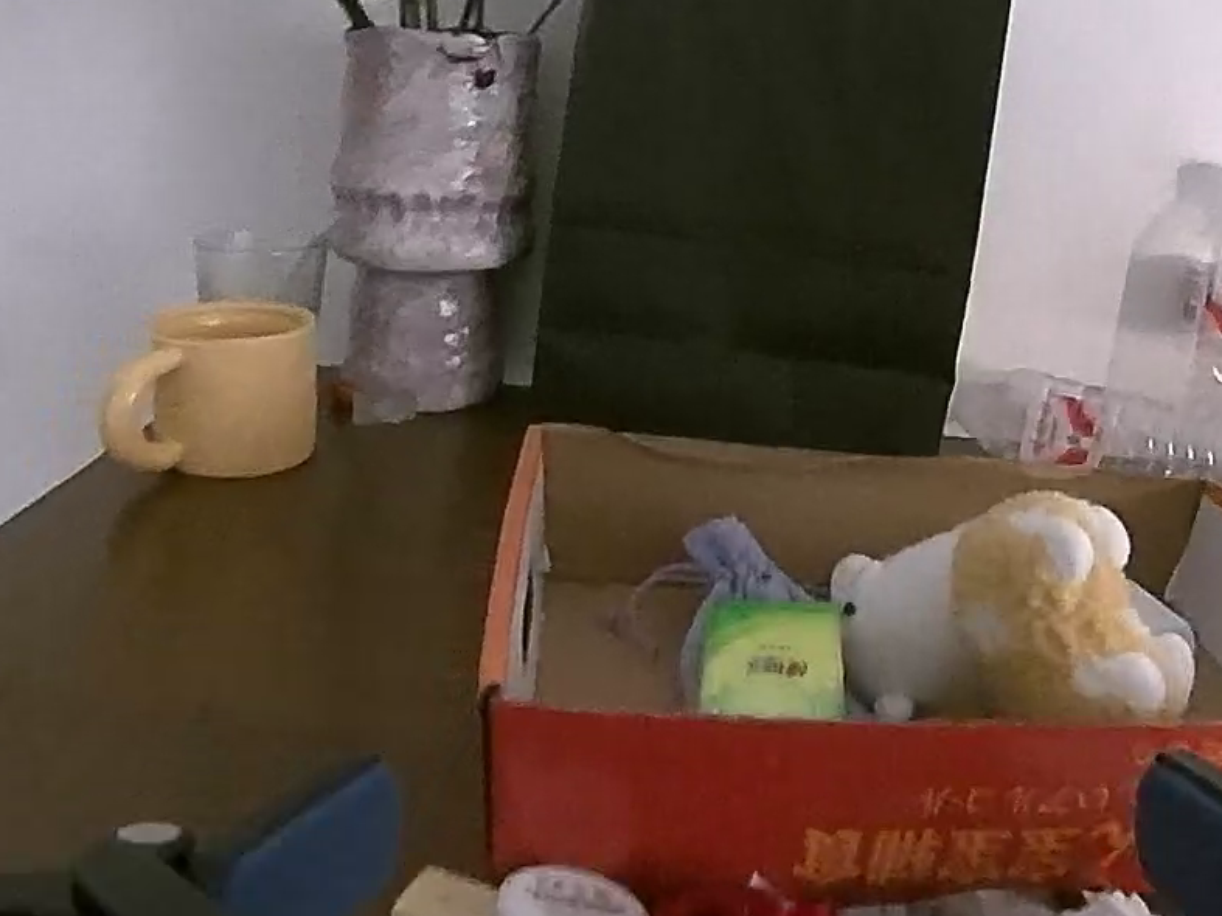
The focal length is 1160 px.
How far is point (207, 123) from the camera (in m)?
0.765
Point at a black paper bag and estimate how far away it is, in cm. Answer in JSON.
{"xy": [781, 112], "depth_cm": 66.0}
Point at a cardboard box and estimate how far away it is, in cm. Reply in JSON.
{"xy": [601, 770], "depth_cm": 29.8}
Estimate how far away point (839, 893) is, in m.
0.325
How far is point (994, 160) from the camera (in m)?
0.777
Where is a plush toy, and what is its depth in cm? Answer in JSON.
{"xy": [1006, 617], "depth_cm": 38.1}
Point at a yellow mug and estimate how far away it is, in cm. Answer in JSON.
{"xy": [230, 385], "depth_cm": 56.3}
